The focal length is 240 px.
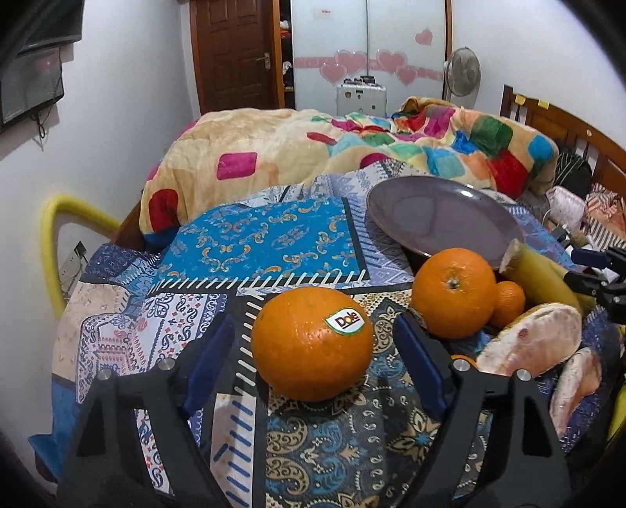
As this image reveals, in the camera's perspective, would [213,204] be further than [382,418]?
Yes

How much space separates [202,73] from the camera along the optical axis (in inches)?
71.02

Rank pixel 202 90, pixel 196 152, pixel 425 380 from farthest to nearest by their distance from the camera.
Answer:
1. pixel 202 90
2. pixel 196 152
3. pixel 425 380

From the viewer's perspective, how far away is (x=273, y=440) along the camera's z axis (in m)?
0.10

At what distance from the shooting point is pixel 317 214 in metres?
0.27

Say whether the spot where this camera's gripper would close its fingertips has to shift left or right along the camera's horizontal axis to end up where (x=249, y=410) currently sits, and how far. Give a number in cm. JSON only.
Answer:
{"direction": "left", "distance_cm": 3.8}

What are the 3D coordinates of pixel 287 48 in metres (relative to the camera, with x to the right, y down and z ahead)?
(-0.212, -1.643, 1.408)

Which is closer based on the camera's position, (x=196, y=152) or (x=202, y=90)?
(x=196, y=152)

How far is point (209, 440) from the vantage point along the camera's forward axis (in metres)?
0.10

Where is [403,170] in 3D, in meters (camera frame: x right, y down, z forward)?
(0.172, -0.157, 0.421)

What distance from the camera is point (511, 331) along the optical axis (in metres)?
0.11

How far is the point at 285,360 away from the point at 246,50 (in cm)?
272.7

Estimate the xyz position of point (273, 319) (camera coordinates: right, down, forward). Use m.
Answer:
(-0.020, 0.033, 0.113)

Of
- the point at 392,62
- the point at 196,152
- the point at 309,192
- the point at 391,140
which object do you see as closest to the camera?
the point at 309,192

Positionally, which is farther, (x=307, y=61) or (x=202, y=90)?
(x=202, y=90)

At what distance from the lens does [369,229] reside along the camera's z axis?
0.25 meters

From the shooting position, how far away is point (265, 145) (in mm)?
531

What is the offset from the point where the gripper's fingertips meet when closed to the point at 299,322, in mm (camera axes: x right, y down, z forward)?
(-6, -3, -24)

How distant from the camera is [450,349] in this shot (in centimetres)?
13.9

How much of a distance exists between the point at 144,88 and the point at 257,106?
1.25 metres

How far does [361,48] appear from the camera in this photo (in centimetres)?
141.0

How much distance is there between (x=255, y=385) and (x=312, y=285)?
91mm

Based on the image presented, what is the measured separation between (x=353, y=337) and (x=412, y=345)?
0.097 feet

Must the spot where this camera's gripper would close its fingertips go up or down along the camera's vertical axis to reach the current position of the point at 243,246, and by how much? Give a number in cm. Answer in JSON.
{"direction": "up", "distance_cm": 4.1}

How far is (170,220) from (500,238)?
63.5cm

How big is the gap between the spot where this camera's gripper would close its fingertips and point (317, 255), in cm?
9.8

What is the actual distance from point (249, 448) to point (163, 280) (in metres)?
0.18
